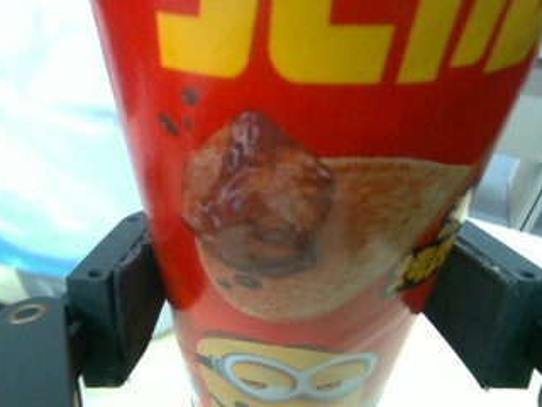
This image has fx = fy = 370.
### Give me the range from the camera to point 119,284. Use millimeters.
68

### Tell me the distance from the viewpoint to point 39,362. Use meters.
0.05

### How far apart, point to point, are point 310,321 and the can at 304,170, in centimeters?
3

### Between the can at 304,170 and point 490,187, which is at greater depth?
point 490,187

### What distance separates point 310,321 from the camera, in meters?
0.06

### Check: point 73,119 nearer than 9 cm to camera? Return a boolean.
false

